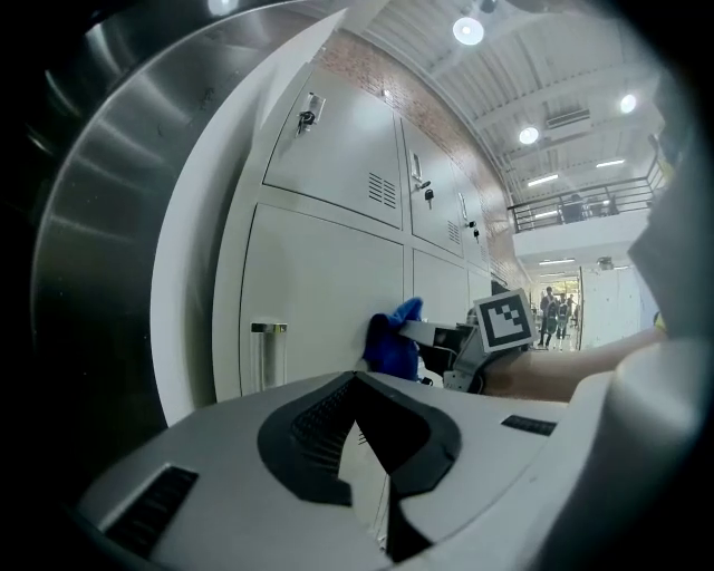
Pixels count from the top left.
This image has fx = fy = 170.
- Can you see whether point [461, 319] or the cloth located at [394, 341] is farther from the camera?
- Point [461, 319].
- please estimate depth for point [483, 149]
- 287.7 centimeters.
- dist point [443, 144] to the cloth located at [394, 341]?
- 233.9 centimeters.
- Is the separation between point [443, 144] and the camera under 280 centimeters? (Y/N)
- Y.
